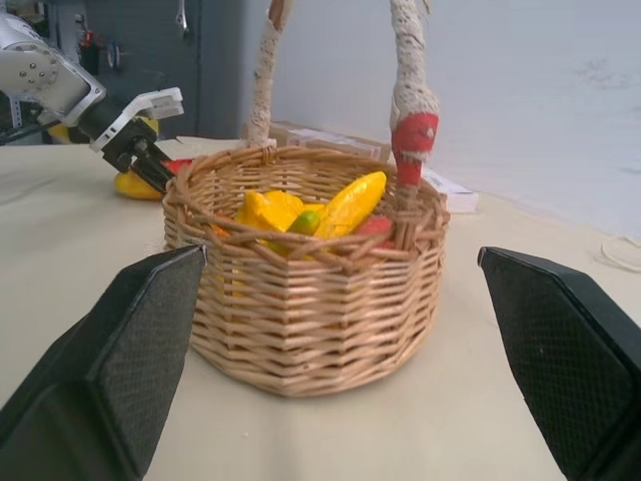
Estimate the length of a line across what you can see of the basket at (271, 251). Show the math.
Physical size ≈ 18.4 cm
Edge pixels: (164, 200), (429, 328)
Size in the image = √((429 - 164)² + (328 - 200)²) = 294 px
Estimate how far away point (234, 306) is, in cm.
21.2
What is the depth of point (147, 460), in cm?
6.6
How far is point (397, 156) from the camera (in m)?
0.20
